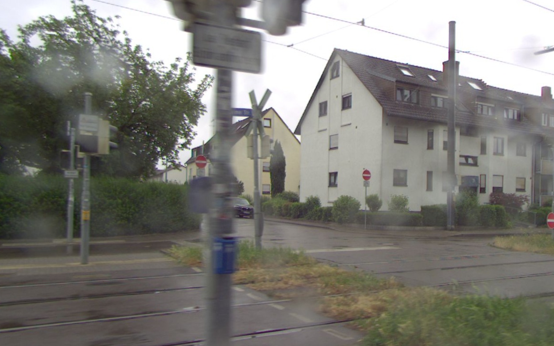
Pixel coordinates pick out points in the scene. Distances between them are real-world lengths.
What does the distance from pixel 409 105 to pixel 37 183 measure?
23.1 meters

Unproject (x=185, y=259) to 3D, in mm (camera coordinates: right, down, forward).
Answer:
(-2054, 1906, 10700)

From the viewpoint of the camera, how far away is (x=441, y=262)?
1129 cm

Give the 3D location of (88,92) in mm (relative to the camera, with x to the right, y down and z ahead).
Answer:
(-6683, -2750, 17358)

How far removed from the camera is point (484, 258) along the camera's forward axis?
12.1 m

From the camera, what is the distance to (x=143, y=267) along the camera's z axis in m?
10.1

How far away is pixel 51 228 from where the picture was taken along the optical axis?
16.9m

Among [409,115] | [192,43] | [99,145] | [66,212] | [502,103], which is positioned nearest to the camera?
[192,43]

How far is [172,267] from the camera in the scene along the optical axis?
10.1m

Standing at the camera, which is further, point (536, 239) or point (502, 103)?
point (502, 103)

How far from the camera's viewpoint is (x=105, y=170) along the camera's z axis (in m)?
18.7

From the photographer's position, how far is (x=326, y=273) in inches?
339

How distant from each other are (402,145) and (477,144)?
709 cm

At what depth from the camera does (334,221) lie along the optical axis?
28.4m

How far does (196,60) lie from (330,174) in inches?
1330

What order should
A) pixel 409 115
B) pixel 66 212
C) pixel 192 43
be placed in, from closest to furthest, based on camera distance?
pixel 192 43
pixel 66 212
pixel 409 115

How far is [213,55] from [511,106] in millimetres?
39732

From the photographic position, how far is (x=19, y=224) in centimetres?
1633

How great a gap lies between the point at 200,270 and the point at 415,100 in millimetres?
25887

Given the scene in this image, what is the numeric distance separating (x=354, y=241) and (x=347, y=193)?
11.2 feet

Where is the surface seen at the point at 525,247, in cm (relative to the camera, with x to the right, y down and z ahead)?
(840, 239, 1514)

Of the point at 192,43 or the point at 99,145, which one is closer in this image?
the point at 192,43
